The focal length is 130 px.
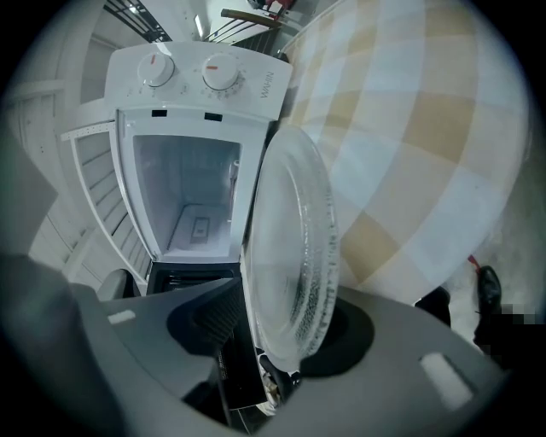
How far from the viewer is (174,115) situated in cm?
12.5

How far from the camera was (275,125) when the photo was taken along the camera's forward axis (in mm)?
196

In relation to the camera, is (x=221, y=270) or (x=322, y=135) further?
(x=221, y=270)

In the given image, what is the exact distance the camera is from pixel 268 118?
147 millimetres

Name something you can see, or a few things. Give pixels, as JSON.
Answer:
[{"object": "plate", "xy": [294, 247]}]

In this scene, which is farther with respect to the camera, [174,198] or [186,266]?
[174,198]

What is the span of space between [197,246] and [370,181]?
1.360 ft

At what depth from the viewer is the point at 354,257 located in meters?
0.073

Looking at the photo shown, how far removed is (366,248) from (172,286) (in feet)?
1.214

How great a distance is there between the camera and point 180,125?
5.40 inches

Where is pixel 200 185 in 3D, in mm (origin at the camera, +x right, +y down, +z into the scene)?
(-259, -114, 433)

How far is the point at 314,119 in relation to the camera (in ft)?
0.355

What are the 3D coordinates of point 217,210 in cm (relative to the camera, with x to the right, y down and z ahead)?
(-21.6, -2.5, 49.0)

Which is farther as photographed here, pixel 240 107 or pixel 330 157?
pixel 240 107

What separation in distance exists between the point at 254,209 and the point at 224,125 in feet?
0.503

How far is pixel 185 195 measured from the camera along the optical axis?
42.7 centimetres

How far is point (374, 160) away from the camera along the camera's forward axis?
60 millimetres

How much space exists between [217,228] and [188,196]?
17.2 centimetres
